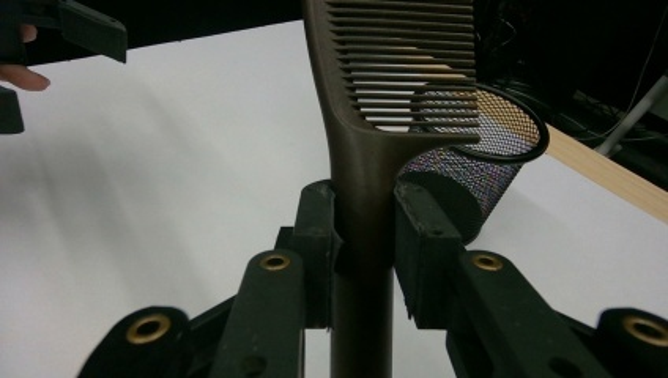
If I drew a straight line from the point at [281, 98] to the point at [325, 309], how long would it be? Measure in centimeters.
About 34.4 cm

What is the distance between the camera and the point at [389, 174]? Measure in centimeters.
About 8.4 cm

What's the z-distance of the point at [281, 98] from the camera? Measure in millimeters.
About 387 mm

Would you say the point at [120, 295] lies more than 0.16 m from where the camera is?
Yep

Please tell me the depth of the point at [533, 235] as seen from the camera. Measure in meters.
About 0.286 m

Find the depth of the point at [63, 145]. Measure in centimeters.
About 30.1 cm

